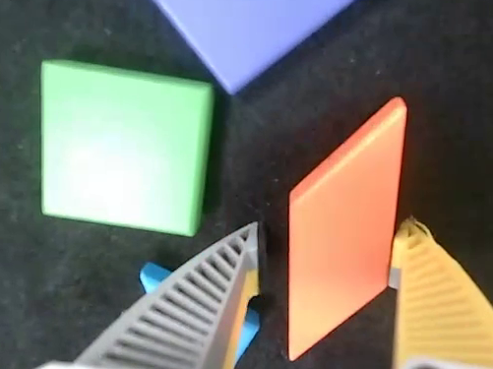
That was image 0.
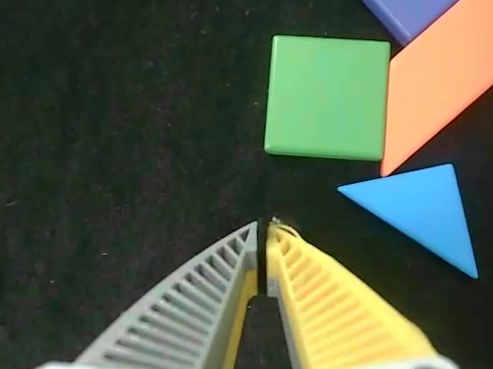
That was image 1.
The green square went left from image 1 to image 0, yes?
Yes
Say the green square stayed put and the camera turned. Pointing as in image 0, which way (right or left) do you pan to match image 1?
Left
